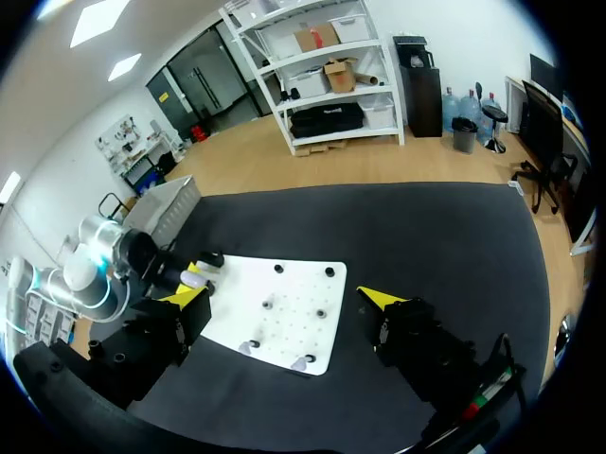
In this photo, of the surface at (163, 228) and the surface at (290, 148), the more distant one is the surface at (290, 148).
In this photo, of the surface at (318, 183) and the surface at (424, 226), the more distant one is the surface at (318, 183).
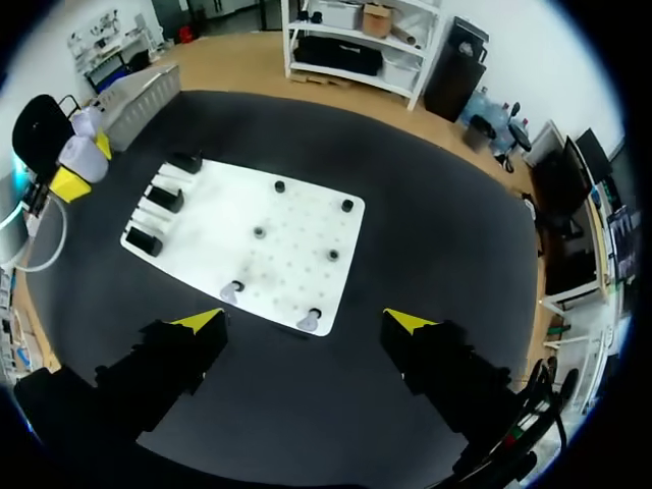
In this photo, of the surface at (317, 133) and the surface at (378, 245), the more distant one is the surface at (317, 133).
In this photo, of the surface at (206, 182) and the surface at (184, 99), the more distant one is the surface at (184, 99).
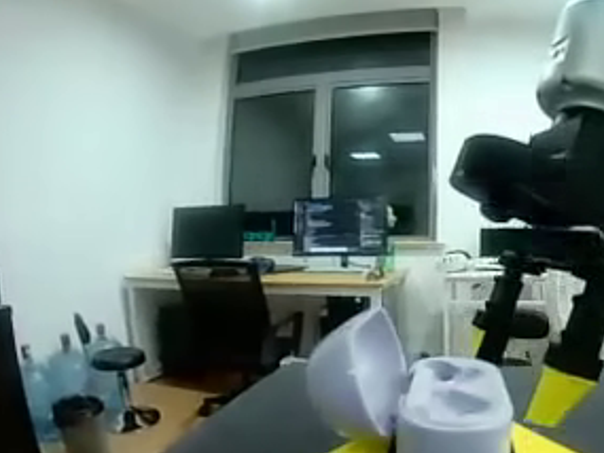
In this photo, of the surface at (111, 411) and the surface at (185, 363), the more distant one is the surface at (185, 363).
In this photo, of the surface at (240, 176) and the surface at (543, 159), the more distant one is the surface at (240, 176).
